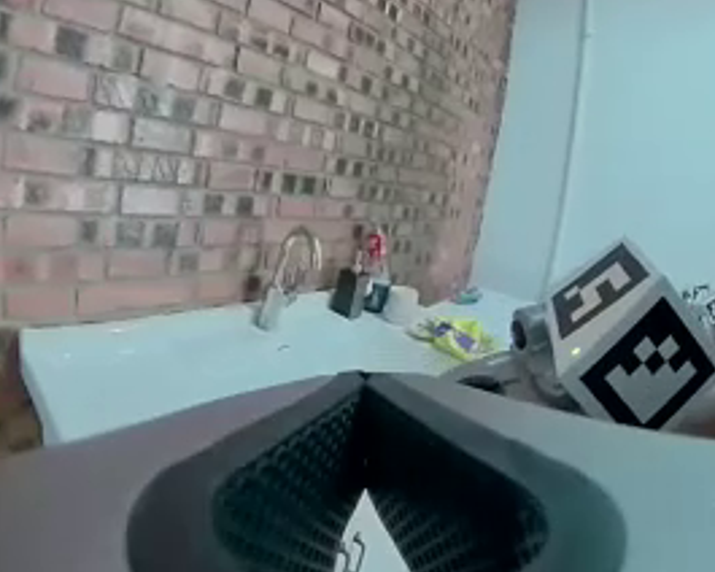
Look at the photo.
<question>Give the depth of the point at (133, 4) relative to the camera. Roughly is fine. Say it as you would aloud.</question>
<answer>fifty-two centimetres</answer>
<question>Estimate how far from the lens the point at (260, 79) is. Roughly is fine. Say it as you would aloud.</question>
<answer>seventy-seven centimetres</answer>
<question>Distance between the point at (133, 4) and the point at (565, 138) please
Roughly is fine. Say it as you would aloud.</question>
<answer>one hundred eighty centimetres</answer>
<question>What is the depth value of the point at (489, 12)? Roughly is fine. Say it as you would aloud.</question>
<answer>one hundred forty-eight centimetres</answer>
<question>The point at (454, 349) vs the point at (549, 176), which is nearer the lens?</question>
<answer>the point at (454, 349)</answer>
<question>Depth of the point at (565, 138) from the viewer? Roughly is fine. Say it as you would aloud.</question>
<answer>one hundred sixty-nine centimetres</answer>
<question>Let me check the distance from the point at (454, 349) to the point at (489, 12). Roughly is fine. Say it as you would aloud.</question>
<answer>one hundred forty-seven centimetres</answer>
